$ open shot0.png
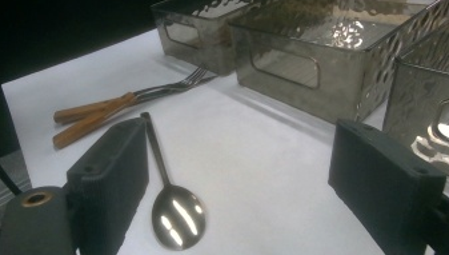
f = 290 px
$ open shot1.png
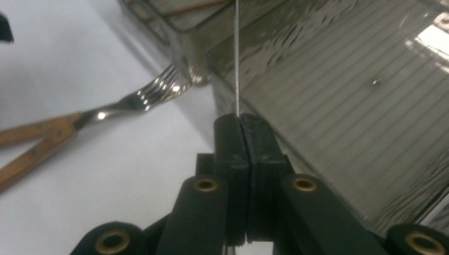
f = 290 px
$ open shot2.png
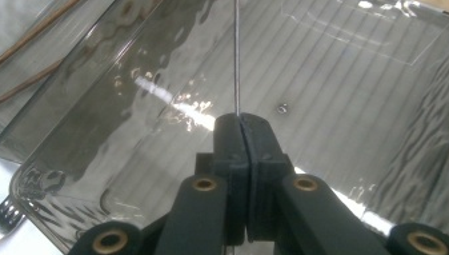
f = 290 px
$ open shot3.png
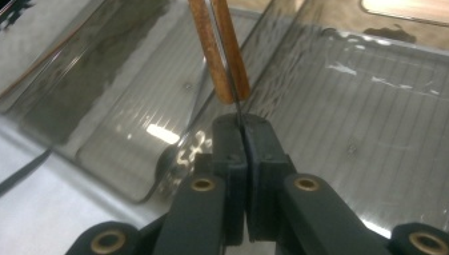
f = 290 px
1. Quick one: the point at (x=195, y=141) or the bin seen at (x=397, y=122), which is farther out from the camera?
the bin seen at (x=397, y=122)
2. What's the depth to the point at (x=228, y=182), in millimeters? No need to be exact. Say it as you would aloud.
seventy-five millimetres
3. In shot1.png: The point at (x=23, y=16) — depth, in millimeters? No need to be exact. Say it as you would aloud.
three hundred twenty-nine millimetres
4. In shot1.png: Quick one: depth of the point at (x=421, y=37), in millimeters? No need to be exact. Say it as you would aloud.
two hundred eighty-four millimetres
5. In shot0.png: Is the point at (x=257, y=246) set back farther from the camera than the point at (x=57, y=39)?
no
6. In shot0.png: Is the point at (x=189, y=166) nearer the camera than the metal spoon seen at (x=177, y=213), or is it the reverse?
the metal spoon seen at (x=177, y=213)
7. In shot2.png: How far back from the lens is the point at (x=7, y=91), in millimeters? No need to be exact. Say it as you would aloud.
two hundred forty-six millimetres
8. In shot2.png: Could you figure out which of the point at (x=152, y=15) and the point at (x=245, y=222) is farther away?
the point at (x=152, y=15)
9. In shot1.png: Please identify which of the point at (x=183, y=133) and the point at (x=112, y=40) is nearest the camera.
the point at (x=183, y=133)
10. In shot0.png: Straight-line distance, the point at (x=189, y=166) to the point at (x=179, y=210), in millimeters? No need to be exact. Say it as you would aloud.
forty-seven millimetres
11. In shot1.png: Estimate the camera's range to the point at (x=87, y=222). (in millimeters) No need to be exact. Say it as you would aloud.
two hundred twenty-nine millimetres
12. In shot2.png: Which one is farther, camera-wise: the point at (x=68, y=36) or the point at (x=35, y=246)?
the point at (x=68, y=36)
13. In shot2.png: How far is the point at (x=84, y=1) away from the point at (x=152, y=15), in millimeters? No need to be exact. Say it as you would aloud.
one hundred fifty-nine millimetres
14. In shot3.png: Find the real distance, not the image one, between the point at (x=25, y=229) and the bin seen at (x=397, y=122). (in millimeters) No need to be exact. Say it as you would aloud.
three hundred sixty-four millimetres
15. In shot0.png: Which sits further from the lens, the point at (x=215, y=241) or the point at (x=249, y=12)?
the point at (x=249, y=12)
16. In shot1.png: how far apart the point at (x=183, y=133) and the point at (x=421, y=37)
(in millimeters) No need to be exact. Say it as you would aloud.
two hundred forty-seven millimetres
